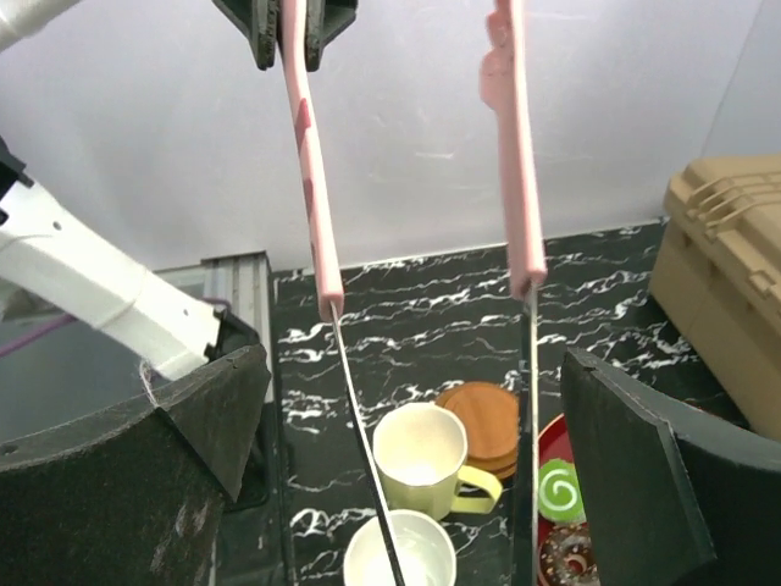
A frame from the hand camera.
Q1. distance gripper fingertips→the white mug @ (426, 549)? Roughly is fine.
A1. 34 cm

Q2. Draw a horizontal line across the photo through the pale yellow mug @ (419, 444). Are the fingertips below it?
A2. no

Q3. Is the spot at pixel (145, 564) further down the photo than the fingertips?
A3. yes

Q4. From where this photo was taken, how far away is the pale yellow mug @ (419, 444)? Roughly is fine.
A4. 46 cm

